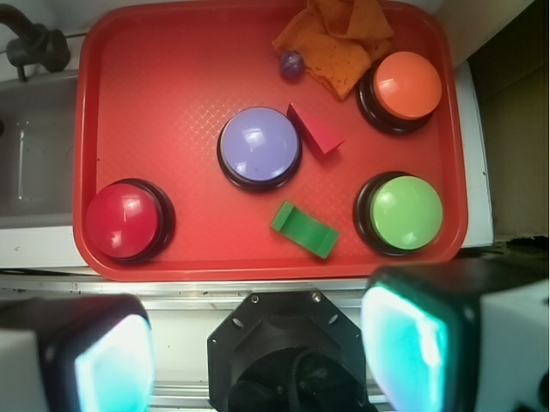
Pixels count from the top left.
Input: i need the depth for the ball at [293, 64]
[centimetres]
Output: Maybe 28.5 cm.
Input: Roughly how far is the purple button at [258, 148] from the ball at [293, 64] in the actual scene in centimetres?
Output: Somewhere around 9.9 cm.
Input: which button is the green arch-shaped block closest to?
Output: The green block is closest to the light green button.
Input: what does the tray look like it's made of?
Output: textured plastic
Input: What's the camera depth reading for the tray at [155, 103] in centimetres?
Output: The camera is 30.1 cm from the tray at [155, 103].
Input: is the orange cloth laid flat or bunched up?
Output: bunched up
